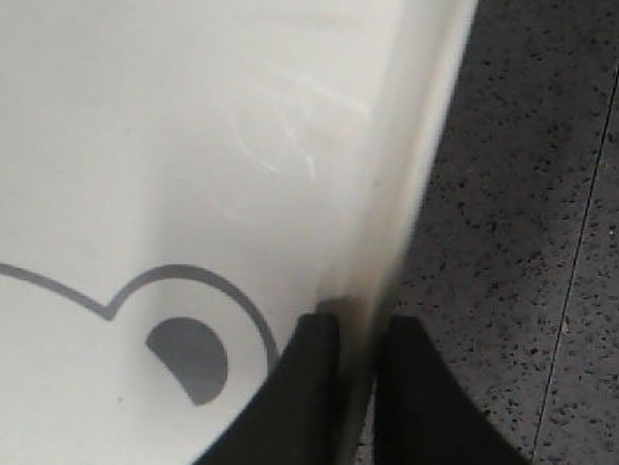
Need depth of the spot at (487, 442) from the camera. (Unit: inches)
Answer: Depth: 3.2in.
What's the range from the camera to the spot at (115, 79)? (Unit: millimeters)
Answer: Estimated at 129mm.
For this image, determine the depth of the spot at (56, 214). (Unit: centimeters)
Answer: 13.9cm.
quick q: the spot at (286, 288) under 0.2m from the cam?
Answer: yes
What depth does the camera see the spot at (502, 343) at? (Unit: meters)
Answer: The spot at (502, 343) sits about 0.272m away.
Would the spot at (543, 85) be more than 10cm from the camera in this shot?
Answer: yes
